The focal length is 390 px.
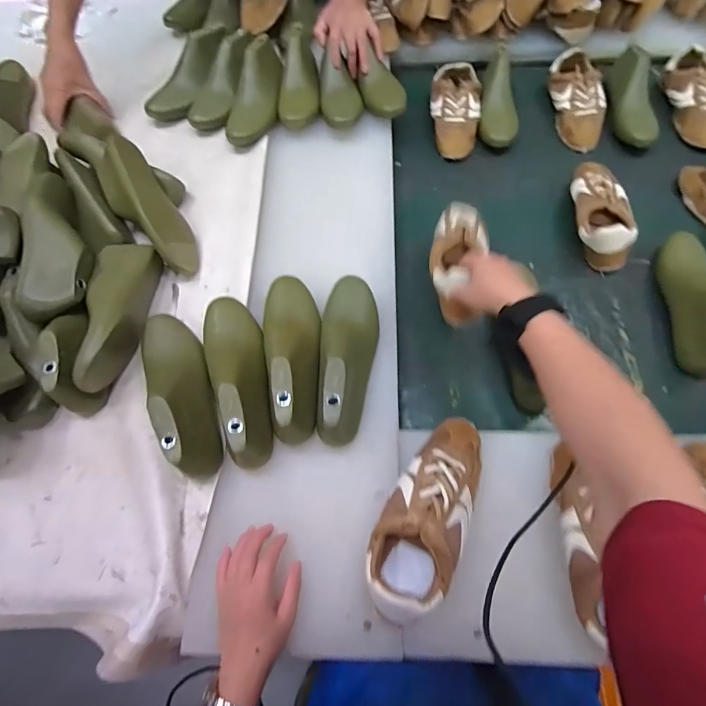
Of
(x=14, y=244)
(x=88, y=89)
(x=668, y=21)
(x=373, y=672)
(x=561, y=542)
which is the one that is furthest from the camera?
(x=668, y=21)

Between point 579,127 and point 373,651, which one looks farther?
point 579,127

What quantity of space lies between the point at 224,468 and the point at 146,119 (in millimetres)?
747

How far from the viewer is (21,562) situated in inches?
18.41

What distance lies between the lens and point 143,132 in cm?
79.0

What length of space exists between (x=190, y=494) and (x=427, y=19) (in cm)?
103.3

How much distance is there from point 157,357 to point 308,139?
1.654 feet

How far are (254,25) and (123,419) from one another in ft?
2.699

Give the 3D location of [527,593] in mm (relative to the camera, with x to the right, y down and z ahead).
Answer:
(189, 259, 419)

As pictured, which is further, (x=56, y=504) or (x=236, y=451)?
(x=56, y=504)

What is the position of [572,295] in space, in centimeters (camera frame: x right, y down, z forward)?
(36.7, -9.6, 64.6)

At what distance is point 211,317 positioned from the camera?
55.4cm

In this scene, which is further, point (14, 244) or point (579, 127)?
point (579, 127)

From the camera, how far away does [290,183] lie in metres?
0.711

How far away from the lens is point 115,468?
1.668ft

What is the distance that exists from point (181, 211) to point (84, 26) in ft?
2.213

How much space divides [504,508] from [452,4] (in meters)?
0.990

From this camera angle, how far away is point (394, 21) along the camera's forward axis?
84.1 centimetres

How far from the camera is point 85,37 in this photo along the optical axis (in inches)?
35.47

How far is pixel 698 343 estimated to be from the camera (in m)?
0.545

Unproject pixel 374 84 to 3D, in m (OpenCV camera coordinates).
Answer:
(0.042, -0.528, 0.764)

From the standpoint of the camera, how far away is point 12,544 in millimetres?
474

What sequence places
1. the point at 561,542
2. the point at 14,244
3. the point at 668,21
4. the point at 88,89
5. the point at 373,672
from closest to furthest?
the point at 561,542 < the point at 373,672 < the point at 14,244 < the point at 88,89 < the point at 668,21
